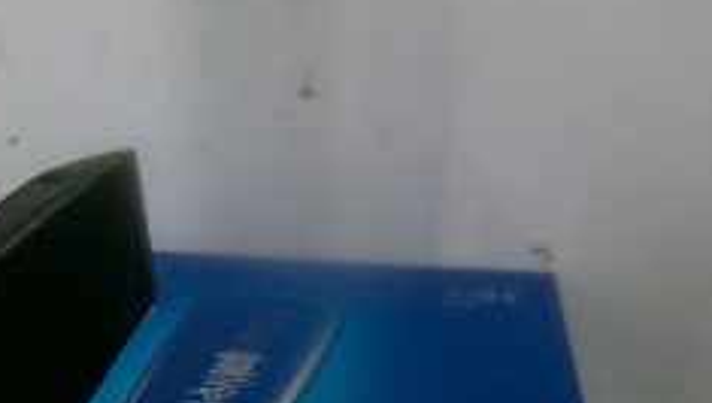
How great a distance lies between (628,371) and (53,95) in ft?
1.042

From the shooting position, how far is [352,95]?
0.999 ft

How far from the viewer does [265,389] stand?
0.766ft

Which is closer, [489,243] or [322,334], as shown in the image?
[322,334]

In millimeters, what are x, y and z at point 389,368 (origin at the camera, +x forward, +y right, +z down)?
(244, 13, 60)

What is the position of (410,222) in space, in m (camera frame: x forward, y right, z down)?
(0.321, 0.027, 0.010)

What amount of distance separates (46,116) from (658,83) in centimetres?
29.3

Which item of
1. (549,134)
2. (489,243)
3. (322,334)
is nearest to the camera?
(322,334)

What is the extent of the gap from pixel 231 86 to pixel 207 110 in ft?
0.058

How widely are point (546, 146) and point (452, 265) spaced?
7.4 cm

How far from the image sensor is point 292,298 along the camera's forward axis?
29.7cm

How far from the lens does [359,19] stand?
0.957 feet

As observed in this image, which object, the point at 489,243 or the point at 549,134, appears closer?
the point at 549,134

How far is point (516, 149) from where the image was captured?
0.982 ft

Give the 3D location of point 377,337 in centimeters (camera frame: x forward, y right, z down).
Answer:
(26.4, 0.9, 5.3)

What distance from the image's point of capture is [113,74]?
0.322 metres

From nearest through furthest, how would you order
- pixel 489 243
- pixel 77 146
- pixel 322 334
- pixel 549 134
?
pixel 322 334 → pixel 549 134 → pixel 489 243 → pixel 77 146

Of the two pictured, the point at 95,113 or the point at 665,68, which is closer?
the point at 665,68

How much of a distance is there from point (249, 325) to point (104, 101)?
0.452 feet

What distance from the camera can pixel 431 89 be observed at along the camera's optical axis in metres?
0.297

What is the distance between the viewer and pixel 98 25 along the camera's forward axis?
31.5 centimetres

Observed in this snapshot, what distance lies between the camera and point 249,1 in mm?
298
